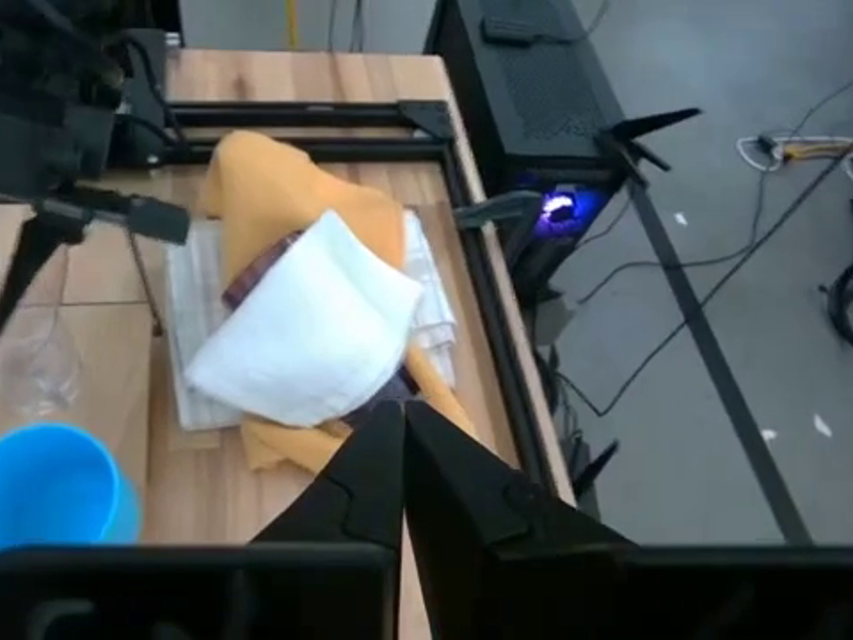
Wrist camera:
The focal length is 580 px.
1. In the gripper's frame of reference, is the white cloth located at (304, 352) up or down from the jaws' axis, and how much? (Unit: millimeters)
Down by 111 mm
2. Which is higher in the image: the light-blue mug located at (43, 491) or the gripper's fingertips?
The gripper's fingertips
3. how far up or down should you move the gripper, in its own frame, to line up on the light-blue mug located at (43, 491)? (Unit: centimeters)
Down by 18.0 cm
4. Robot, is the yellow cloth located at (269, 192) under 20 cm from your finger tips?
No
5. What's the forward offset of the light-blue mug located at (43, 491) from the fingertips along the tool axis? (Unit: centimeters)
Roughly 21.9 cm
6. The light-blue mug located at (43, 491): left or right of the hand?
Left
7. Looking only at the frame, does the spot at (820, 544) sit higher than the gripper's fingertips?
No
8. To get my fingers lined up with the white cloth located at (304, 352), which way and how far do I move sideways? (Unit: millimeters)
Left by 45 mm
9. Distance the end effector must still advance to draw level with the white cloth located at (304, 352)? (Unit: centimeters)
Roughly 28.8 cm
